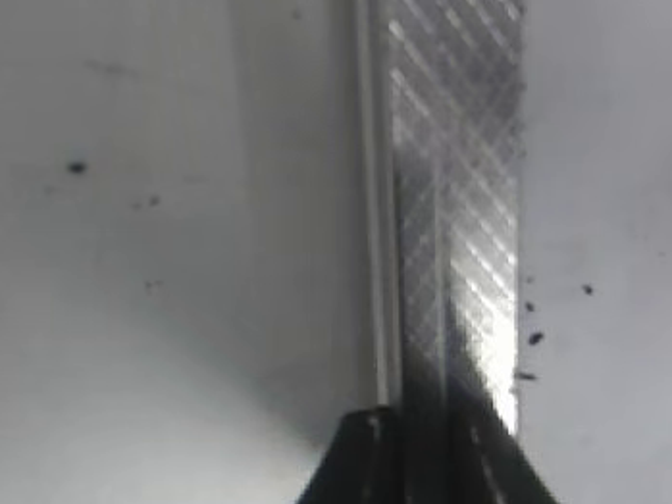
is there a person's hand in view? no, there's no hand to be seen.
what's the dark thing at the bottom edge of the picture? looks like the gripper's fingers
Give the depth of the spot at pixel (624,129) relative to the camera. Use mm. 108
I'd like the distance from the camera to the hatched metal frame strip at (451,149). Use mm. 102
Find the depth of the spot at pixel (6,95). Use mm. 101
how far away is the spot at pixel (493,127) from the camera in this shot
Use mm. 103
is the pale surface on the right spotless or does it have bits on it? it has a few small dark bits on it.
